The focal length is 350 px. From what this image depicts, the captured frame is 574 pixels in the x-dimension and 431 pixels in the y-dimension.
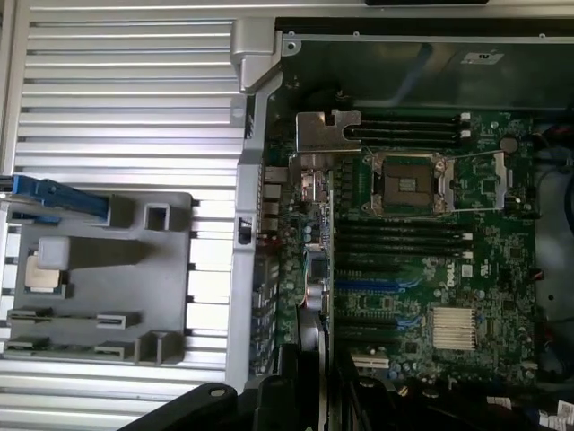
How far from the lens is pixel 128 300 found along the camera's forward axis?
43.4 cm

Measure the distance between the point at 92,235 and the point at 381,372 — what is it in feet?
1.255

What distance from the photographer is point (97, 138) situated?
46.4 centimetres

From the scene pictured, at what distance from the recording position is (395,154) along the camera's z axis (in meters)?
0.410

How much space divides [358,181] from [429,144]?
0.305 feet

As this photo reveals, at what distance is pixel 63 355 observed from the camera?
0.415 meters

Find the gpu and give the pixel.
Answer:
[314,295]

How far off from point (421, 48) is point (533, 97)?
17.3 cm

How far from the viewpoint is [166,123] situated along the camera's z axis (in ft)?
1.501

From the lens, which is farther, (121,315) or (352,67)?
(121,315)

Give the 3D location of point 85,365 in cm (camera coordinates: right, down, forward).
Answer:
(-24.9, 18.1, 43.3)

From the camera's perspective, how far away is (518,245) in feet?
1.291

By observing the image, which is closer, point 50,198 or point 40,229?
point 50,198

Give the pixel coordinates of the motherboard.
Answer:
(430, 270)

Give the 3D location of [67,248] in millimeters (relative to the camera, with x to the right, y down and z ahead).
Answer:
(-186, 24, 298)

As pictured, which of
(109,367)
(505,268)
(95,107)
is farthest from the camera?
(95,107)

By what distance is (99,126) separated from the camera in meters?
0.465

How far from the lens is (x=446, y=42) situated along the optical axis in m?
0.278

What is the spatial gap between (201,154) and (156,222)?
103 mm
